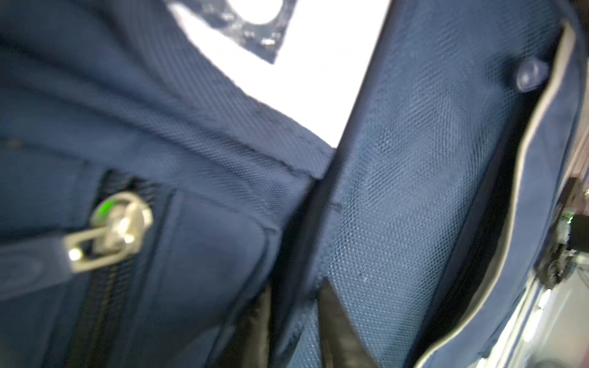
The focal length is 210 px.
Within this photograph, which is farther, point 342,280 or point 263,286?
point 342,280

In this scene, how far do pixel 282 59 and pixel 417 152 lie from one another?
7.9 cm

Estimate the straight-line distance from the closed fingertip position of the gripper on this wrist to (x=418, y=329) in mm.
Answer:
125

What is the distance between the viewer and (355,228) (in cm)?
10.5

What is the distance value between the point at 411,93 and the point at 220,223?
0.096 m

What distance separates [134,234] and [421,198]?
130 millimetres

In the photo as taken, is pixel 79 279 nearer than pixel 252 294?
Yes

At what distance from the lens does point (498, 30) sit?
0.094 m

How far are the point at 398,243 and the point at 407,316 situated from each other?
0.062m

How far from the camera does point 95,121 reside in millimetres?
51

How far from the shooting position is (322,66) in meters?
0.070

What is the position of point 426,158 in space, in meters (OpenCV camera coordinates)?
(0.068, -0.008, 0.105)

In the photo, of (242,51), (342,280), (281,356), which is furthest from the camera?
(342,280)

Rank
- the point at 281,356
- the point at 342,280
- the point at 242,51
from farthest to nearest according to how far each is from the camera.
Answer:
the point at 342,280
the point at 281,356
the point at 242,51

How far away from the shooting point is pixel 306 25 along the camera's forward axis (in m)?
0.064

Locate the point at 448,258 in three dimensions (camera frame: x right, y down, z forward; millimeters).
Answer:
(108, 54, 143)

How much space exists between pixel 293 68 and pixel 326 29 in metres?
0.017

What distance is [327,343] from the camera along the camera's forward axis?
6.4 cm

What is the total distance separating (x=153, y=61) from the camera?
5.0 centimetres

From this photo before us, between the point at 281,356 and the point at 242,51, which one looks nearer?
the point at 242,51

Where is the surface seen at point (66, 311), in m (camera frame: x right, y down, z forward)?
(-0.070, 0.039, 0.063)

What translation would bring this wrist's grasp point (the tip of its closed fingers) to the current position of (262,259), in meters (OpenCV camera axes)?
(-0.012, -0.018, -0.008)

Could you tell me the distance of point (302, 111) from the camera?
0.072 metres

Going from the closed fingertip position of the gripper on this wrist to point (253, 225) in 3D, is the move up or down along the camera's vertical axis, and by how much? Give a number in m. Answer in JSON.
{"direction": "up", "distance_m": 0.033}

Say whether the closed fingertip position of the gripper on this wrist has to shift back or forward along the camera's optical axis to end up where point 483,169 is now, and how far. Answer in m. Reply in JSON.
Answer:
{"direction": "forward", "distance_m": 0.030}

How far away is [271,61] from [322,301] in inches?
3.19

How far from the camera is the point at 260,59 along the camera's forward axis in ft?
0.199
